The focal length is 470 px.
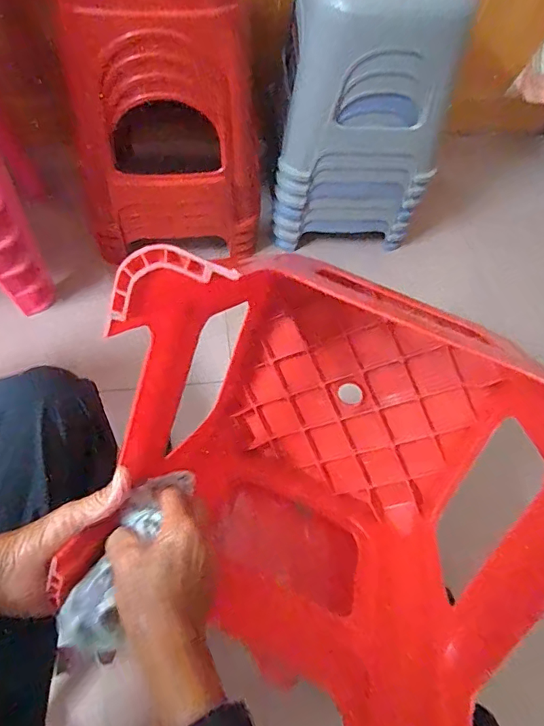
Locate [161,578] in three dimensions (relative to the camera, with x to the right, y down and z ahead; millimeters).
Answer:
(-76, 146, 330)

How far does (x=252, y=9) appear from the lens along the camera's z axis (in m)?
0.654

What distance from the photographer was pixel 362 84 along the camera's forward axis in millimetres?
727

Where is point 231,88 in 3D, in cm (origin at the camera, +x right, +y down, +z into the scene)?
(-6.5, -44.9, 74.2)

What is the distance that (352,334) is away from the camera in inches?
19.08

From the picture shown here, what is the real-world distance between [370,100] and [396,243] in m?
0.372

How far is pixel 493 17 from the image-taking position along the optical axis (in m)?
1.042

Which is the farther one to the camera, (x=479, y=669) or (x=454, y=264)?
(x=454, y=264)

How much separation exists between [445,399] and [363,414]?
0.278 ft

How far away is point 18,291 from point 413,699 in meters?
0.849

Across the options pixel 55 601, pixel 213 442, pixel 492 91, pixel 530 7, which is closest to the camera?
pixel 55 601

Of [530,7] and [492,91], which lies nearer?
[530,7]

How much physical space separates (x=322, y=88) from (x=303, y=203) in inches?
8.85

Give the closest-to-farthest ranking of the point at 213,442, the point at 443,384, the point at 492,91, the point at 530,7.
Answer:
the point at 443,384, the point at 213,442, the point at 530,7, the point at 492,91

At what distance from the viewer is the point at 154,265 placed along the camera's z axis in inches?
9.40

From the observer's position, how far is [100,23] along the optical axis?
596 millimetres

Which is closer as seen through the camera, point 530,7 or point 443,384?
point 443,384

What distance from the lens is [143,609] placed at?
1.072 feet

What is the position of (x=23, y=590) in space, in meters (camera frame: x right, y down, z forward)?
(-0.177, 0.161, 0.339)

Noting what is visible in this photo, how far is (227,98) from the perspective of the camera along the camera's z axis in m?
0.752

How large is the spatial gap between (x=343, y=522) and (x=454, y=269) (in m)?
0.962

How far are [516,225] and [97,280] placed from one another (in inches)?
40.26

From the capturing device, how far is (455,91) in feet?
3.781
